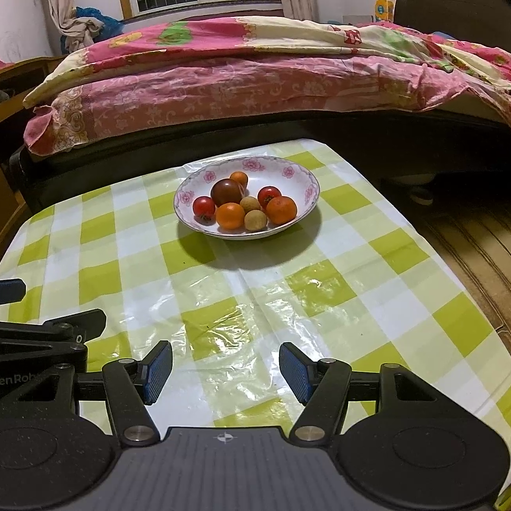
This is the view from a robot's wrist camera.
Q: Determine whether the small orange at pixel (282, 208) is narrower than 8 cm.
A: yes
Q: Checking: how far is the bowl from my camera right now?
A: 36.7 cm
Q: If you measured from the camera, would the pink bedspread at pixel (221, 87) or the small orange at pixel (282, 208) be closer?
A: the small orange
